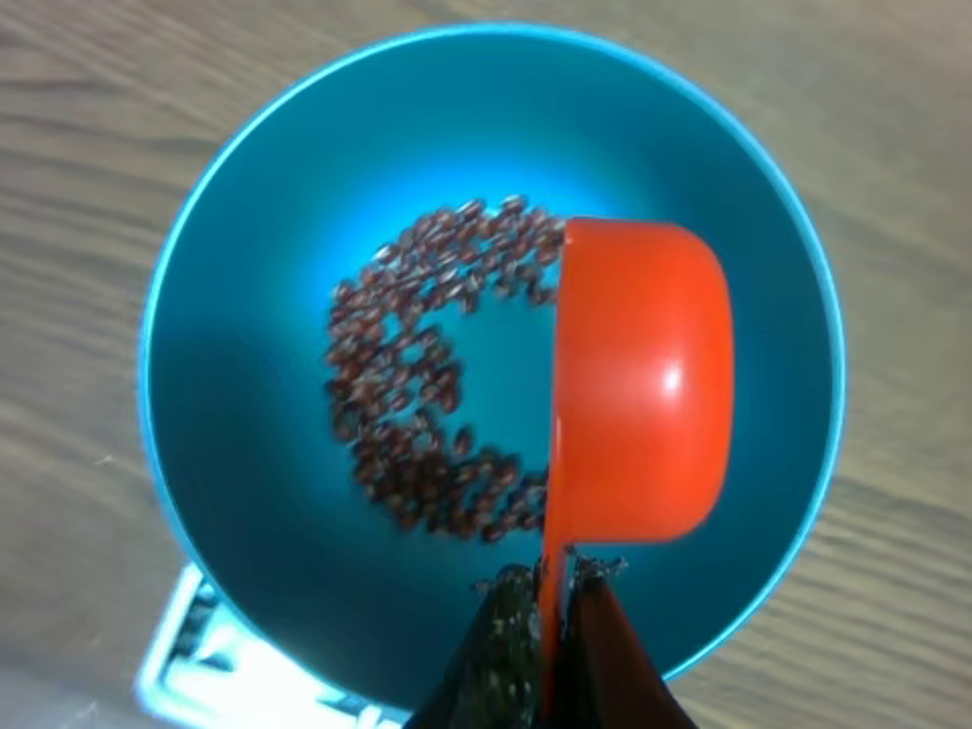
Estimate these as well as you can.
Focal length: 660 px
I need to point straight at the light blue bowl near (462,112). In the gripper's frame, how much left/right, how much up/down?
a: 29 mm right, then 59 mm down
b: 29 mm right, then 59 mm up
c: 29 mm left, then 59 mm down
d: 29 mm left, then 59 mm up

d: 29 mm left, then 59 mm up

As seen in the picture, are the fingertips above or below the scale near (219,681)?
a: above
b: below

a: above

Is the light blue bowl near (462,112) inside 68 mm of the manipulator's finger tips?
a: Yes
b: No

b: No

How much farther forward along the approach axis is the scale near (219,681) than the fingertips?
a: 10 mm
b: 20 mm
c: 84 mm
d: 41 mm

c: 84 mm

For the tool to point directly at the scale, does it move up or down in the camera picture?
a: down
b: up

a: down

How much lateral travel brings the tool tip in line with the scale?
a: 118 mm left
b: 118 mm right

a: 118 mm left

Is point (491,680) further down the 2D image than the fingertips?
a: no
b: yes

b: yes

